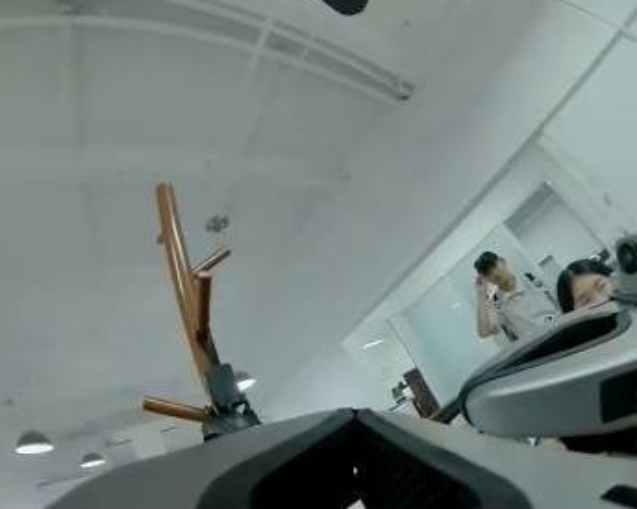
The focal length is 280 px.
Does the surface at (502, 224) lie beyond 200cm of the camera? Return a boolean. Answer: true
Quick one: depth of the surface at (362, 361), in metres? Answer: It's roughly 4.452m from the lens.
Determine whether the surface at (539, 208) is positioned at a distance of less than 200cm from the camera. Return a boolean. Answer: false
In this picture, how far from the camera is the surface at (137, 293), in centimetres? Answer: It's 331.8cm away.
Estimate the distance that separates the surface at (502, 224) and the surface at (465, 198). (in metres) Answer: The distance is about 2.039m.
